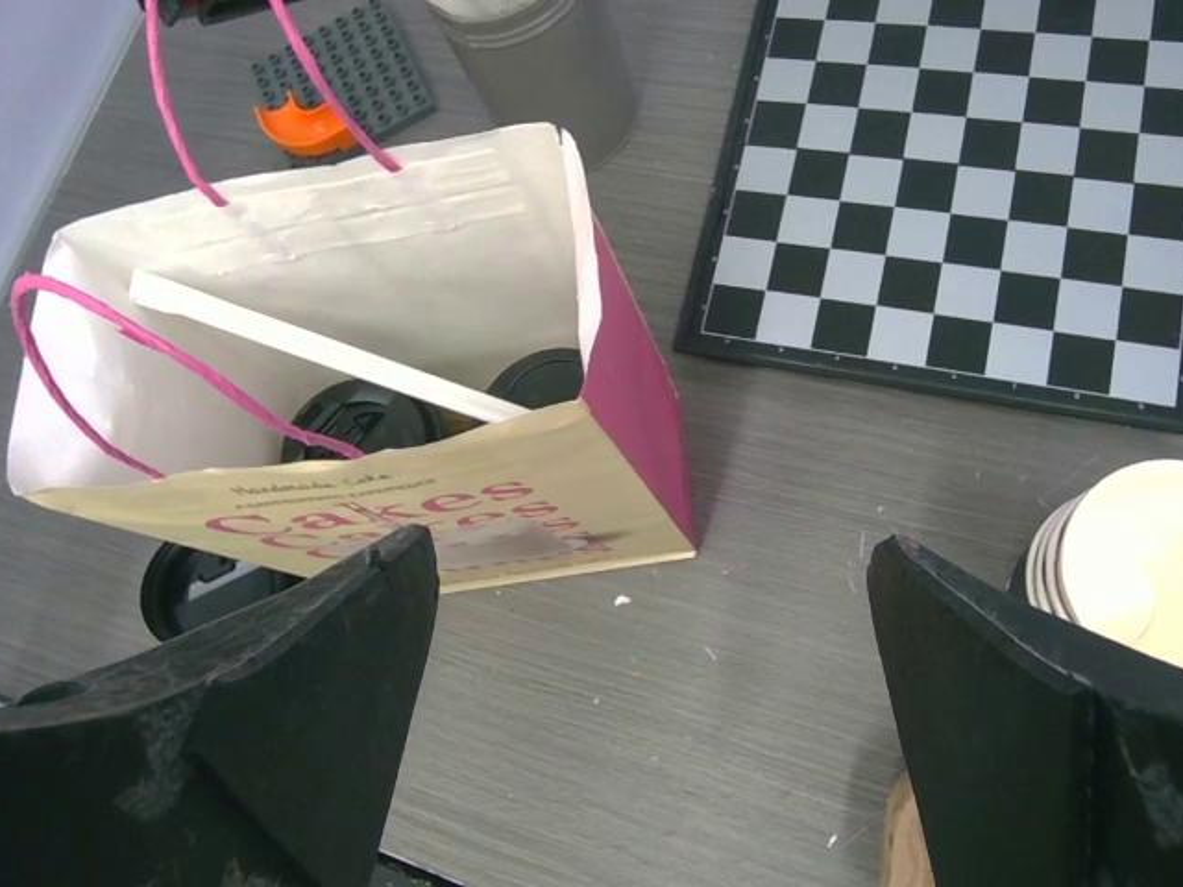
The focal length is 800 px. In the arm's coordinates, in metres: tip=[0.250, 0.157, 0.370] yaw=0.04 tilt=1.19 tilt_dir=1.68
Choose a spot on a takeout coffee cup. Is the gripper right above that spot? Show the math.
Takeout coffee cup: at (1163, 558)
Spot straight below the gripper: (765, 658)
Offset right in the picture ≈ 0.169 m
Offset up in the picture ≈ 0.027 m
Picture right, in the arm's axes = (cos(yaw), sin(yaw)) = (cos(0.04), sin(0.04)) = (0.999, 0.040)
Picture up, in the arm's axes = (-sin(yaw), cos(yaw)) = (-0.040, 0.999)
Move = offset right · picture right + offset up · picture up = 0.169 · (0.999, 0.040) + 0.027 · (-0.040, 0.999) = (0.168, 0.034) m
Target = tip + move = (0.250, 0.157) + (0.168, 0.034) = (0.418, 0.191) m
Distance to move = √(0.168² + 0.034²) = 0.171 m
Lined up (within 0.02 m)? 0.171 ≥ 0.02, so no
